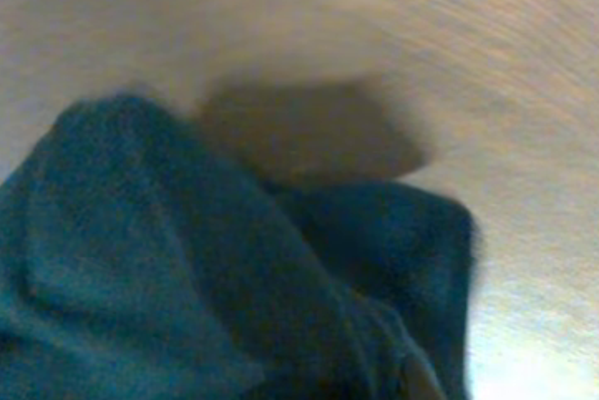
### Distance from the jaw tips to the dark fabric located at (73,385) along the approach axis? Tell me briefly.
6.6 cm more.

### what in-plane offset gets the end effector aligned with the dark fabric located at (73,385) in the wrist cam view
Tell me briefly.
Shift 10.5 cm to the left and 6.9 cm down.

